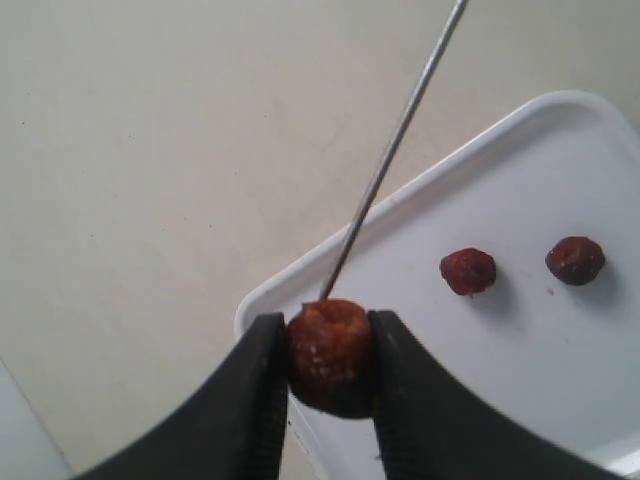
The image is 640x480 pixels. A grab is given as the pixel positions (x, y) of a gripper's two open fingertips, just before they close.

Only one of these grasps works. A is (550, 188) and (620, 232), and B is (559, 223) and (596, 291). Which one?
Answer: B

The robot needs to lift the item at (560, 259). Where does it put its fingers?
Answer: [[527, 276], [623, 238]]

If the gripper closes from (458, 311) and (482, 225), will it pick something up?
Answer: Yes

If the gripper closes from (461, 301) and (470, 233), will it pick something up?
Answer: Yes

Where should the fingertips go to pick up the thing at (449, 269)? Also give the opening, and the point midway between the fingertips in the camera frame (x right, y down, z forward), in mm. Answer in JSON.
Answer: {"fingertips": [[426, 250], [516, 286]], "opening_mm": 51, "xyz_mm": [84, 28, 274]}

